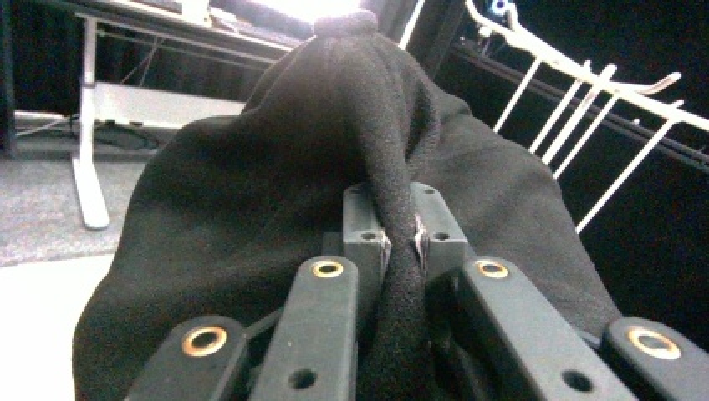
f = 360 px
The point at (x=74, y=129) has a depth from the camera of 176.8 cm.
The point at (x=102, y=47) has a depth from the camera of 162.1 cm.
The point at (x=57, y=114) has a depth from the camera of 172.4 cm.
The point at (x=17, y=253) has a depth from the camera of 113.7 cm.
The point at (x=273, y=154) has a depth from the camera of 14.3 cm.
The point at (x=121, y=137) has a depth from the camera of 191.3 cm.
